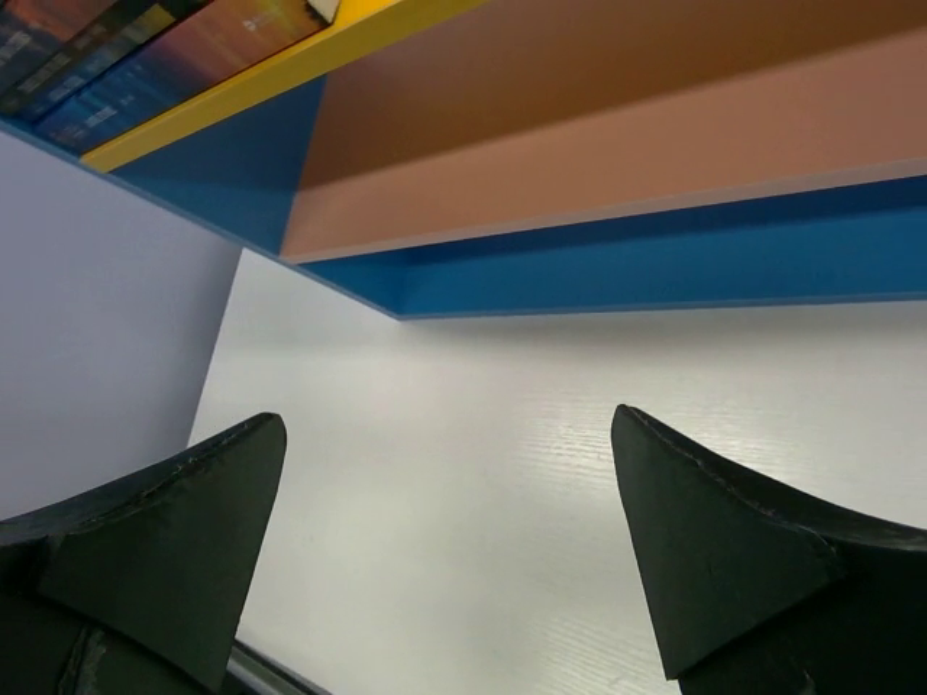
How far does the hand have to reach forward to get level with the bare yellow board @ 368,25? Report lengths in centimeters. -> Projected onto the approach axis, the distance from the fingertips to the bare yellow board comes to 11.0cm.
Relative to the hand, does the bare yellow board fall on the left or right? -> The bare yellow board is positioned to the gripper's left.
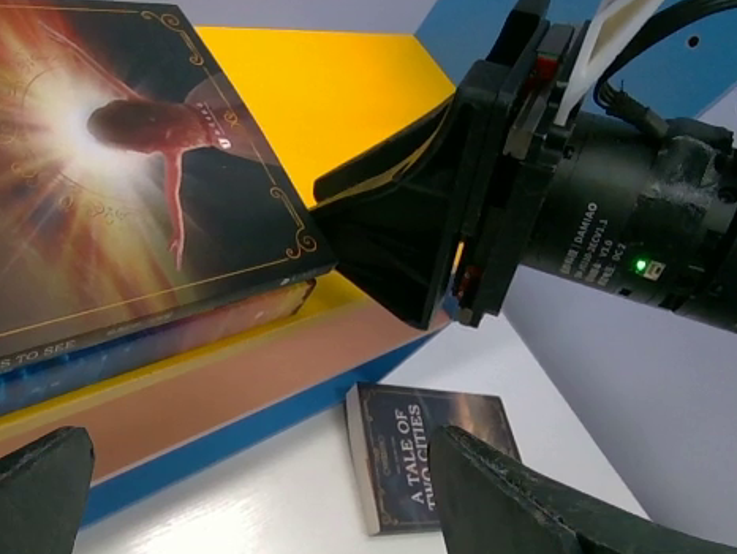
How far does the hand have to reach forward to get level with the bare yellow board @ 329,94? Report lengths in centimeters. -> Projected onto the approach axis, the distance from the fingertips to the bare yellow board @ 329,94 comes to 30.1cm.
Relative to the hand, does the bare yellow board @ 329,94 fall on the left or right? -> The bare yellow board @ 329,94 is positioned to the gripper's right.
